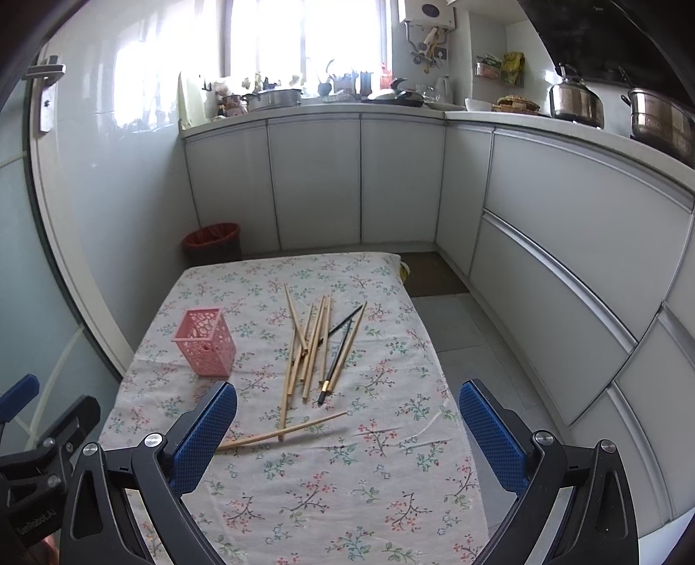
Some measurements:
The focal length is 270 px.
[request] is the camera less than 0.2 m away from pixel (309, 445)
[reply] Nope
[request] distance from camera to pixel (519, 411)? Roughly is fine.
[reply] 0.65 m
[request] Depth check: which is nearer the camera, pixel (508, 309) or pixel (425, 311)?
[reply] Pixel (508, 309)
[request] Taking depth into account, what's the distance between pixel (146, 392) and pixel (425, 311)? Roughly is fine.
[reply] 0.96 m
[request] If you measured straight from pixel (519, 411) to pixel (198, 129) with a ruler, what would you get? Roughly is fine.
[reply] 1.61 m
